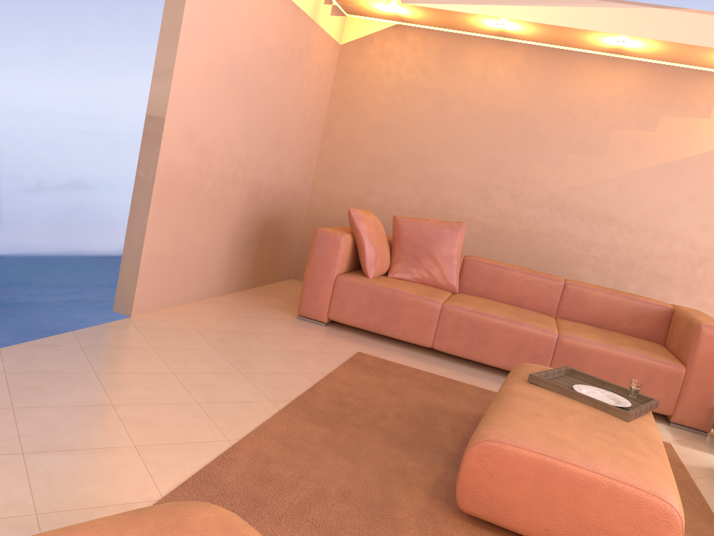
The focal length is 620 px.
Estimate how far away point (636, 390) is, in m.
2.70
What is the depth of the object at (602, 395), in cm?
264.3
